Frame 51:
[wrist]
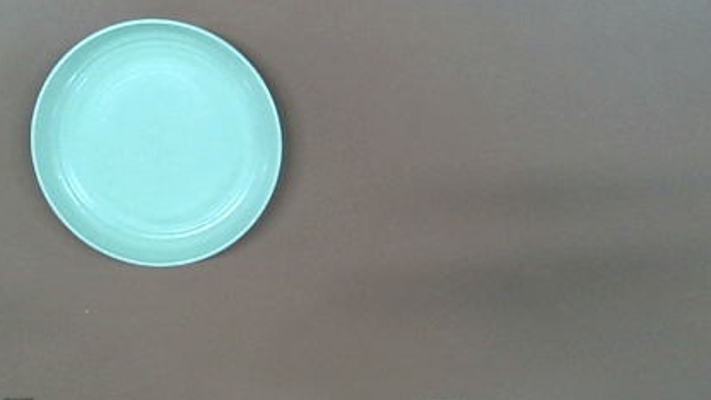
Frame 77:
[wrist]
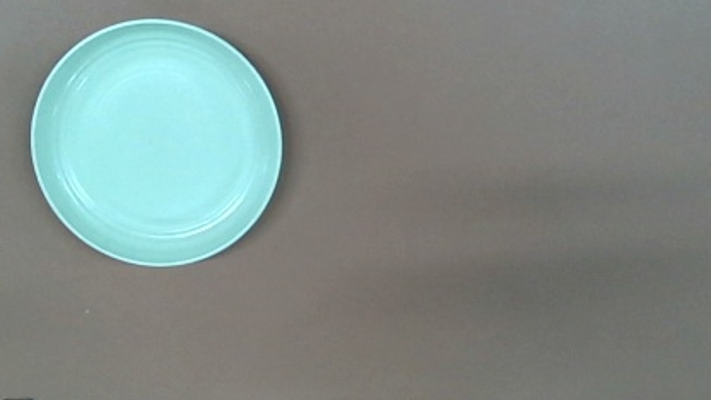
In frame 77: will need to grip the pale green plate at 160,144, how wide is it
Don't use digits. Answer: Eight inches.
